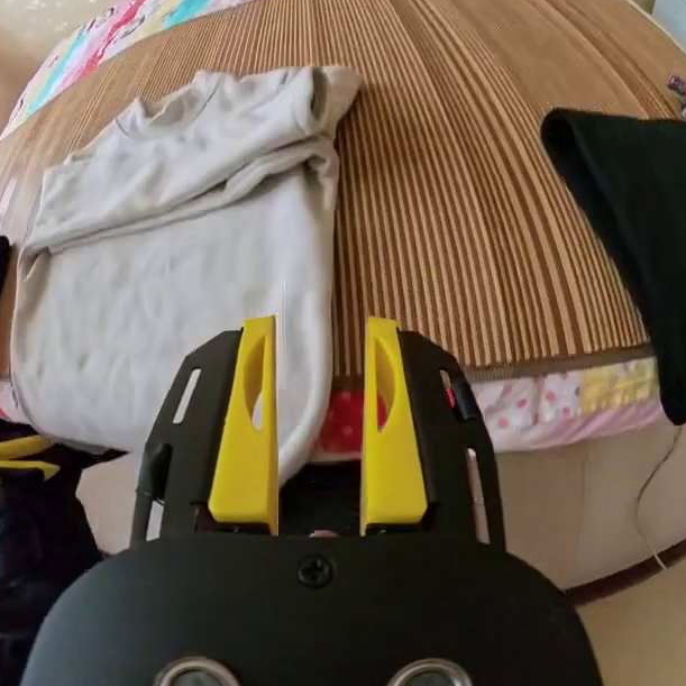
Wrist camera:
**Question:** Pixel [576, 148] is how far from the camera? (Unit: cm)
**Answer:** 23.6 centimetres

**Question:** Verify: pixel [581, 268] has smaller depth from the camera than pixel [325, 545]. Write 1 for yes and 0 for no.
**Answer:** 0

**Question:** How far away does pixel [318, 89] sit from the point where this was shot? (Unit: cm)
**Answer:** 28.2 centimetres

